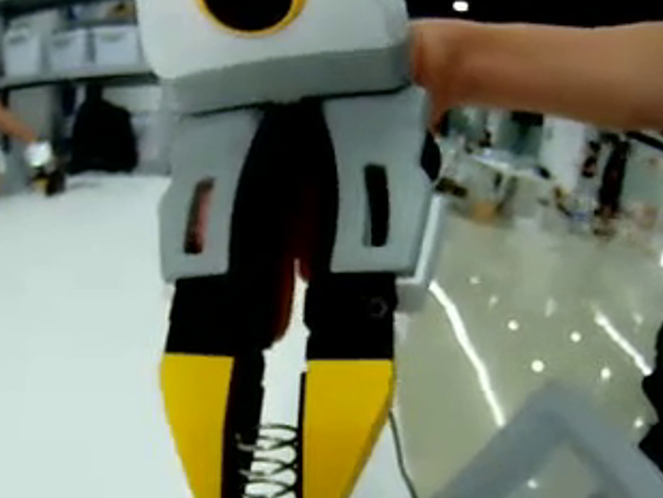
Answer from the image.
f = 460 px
- the spot at pixel <140, 172> depth (from camera): 221 cm.
- the spot at pixel <535, 353> depth (from camera): 253 cm.
- the spot at pixel <631, 458> depth (from camera): 22 cm.
